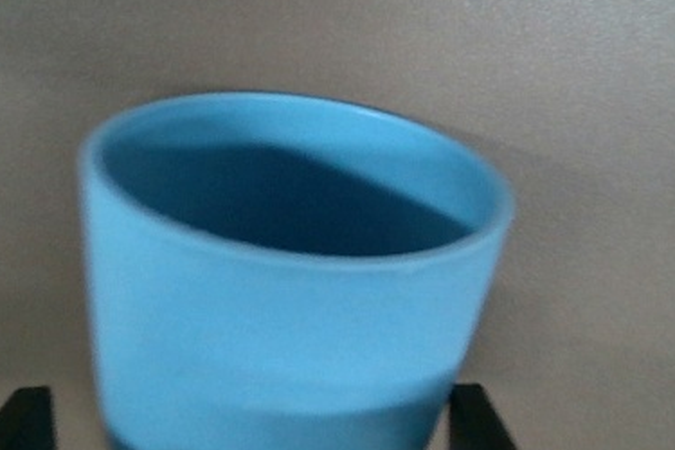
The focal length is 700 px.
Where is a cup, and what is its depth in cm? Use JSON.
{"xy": [285, 294], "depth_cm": 11.0}
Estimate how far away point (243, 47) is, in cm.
16.3
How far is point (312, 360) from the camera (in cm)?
11.6
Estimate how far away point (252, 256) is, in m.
0.11
